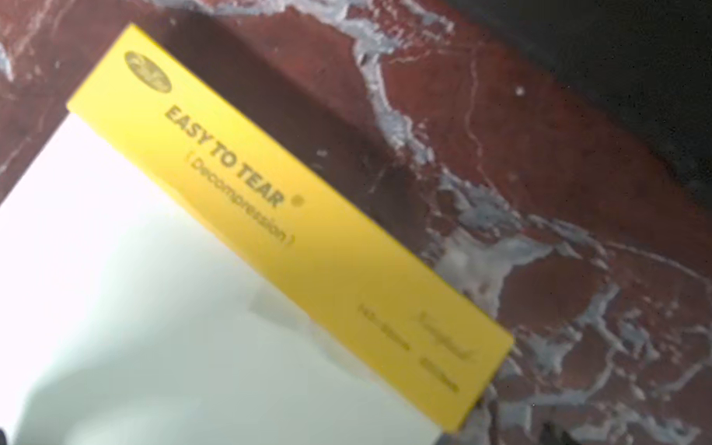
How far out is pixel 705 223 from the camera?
12.6 cm

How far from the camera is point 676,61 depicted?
86mm

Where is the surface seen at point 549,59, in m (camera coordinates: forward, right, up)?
(0.109, 0.038, 0.031)

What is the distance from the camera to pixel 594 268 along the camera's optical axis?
0.12 metres

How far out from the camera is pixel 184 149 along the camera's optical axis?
3.76 inches

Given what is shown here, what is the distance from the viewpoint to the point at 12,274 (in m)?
0.09

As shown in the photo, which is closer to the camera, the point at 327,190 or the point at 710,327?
the point at 327,190

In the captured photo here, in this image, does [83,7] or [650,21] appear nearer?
[650,21]

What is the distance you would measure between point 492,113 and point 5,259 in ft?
0.34

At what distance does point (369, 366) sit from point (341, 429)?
0.46 inches

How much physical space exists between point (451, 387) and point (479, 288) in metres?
0.03

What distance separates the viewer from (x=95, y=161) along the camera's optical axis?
0.10m

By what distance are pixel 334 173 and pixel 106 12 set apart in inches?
2.49

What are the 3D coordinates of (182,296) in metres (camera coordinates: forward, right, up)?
(0.096, -0.033, -0.013)

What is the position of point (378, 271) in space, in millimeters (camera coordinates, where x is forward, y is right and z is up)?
(100, 3, -8)

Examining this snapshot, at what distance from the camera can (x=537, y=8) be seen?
9.6cm

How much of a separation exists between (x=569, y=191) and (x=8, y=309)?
0.12m

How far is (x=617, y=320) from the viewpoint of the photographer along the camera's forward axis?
123 mm

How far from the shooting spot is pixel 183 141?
0.313 ft
